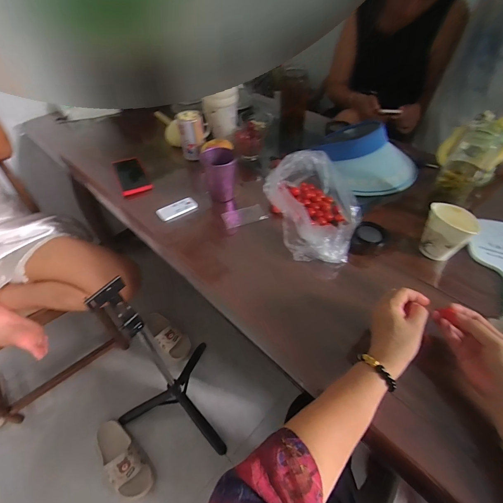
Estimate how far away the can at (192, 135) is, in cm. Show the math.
Edge pixels: (186, 110), (197, 160)
Physical size across the view ~ 14.1 cm
Size in pixels = sqrt((197 - 186)**2 + (160 - 110)**2) = 51 px
Focal length ~ 290 px
Distance from the camera = focal length * physical size / size in pixels = 290 * 14.1 / 51 = 80.2 cm
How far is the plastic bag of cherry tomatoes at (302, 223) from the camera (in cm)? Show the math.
Edge pixels: (309, 149), (309, 261)
Physical size across the view ~ 23.7 cm
Size in pixels = 261 - 149 = 112 px
Distance from the camera = focal length * physical size / size in pixels = 290 * 23.7 / 112 = 61.4 cm
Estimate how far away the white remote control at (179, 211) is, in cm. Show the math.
Edge pixels: (158, 217), (195, 201)
Physical size across the view ~ 9.5 cm
Size in pixels = sqrt((195 - 158)**2 + (217 - 201)**2) = 40 px
Distance from the camera = focal length * physical size / size in pixels = 290 * 9.5 / 40 = 68.9 cm
